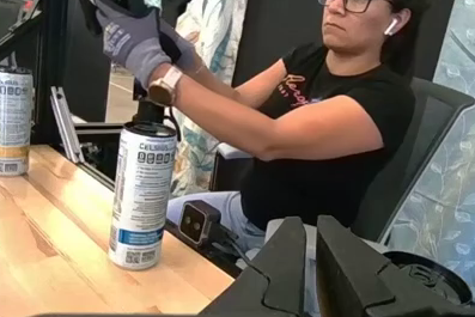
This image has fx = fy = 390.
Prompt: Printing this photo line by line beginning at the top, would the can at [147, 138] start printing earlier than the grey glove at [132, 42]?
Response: No

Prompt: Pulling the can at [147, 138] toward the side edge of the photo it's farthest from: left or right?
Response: Right

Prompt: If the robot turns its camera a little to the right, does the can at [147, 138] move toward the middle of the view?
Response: No

